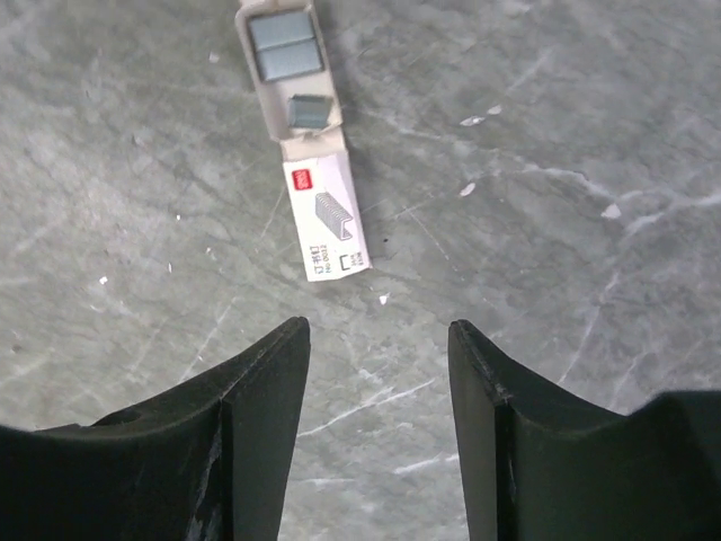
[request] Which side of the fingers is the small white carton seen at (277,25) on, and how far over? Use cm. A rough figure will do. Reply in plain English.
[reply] Relative to the jaws, the side-to-side position of the small white carton seen at (277,25) is 5 centimeters to the left.
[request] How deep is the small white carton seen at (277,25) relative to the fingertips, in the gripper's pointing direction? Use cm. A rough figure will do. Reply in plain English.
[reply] Ignoring sideways offset, the small white carton seen at (277,25) is ahead of the fingertips along the tool axis by 13 centimeters.
